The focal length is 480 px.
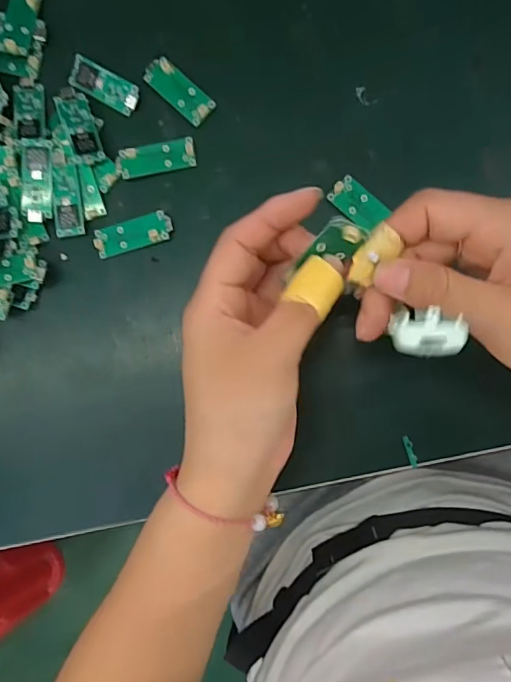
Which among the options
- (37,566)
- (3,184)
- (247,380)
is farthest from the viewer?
(37,566)

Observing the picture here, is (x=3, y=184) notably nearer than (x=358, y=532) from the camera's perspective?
Yes

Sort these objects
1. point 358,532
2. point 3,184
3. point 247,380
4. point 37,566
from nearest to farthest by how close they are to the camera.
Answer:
point 247,380
point 3,184
point 358,532
point 37,566

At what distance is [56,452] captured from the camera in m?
0.317

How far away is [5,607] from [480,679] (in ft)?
3.450

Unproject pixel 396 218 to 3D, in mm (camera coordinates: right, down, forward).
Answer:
(57, -50, 196)

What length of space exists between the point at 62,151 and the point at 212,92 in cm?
10.1

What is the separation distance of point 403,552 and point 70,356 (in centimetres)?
25.3

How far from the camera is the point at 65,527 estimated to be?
315 millimetres

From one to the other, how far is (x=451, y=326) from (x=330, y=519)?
258 millimetres

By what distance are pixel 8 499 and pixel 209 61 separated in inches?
12.26

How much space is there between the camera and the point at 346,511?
0.382 meters

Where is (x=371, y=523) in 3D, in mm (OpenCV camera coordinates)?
(86, 136, 360)

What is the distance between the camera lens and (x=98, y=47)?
0.312 metres

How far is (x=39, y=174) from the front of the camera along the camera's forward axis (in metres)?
0.306

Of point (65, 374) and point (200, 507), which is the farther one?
point (65, 374)

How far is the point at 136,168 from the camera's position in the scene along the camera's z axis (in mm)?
308

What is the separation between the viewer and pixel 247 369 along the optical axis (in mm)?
201

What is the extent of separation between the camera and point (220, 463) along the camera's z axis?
0.689ft

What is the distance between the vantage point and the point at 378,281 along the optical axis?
0.665 feet

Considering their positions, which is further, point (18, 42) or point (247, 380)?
point (18, 42)

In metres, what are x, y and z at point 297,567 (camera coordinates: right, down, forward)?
(0.032, 0.176, 0.376)

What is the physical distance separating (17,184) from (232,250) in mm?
179
